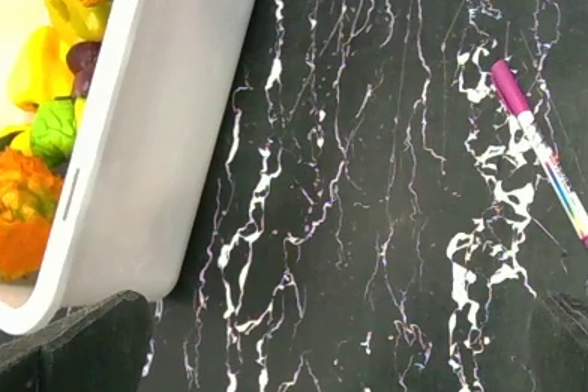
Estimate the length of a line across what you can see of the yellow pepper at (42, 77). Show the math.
True size ~ 7.8 cm
Edges: (26, 110), (61, 40)
Size in pixels = sqrt((61 - 26)**2 + (110 - 40)**2) = 78 px
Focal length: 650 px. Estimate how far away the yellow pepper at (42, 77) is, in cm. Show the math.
Distance from the camera = focal length * true size / size in pixels = 650 * 7.8 / 78 = 65.0 cm
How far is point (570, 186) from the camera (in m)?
0.41
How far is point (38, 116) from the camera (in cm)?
60.9
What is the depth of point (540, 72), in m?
0.43
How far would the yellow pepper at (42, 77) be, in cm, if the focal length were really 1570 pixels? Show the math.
Distance from the camera = focal length * true size / size in pixels = 1570 * 7.8 / 78 = 157.0 cm
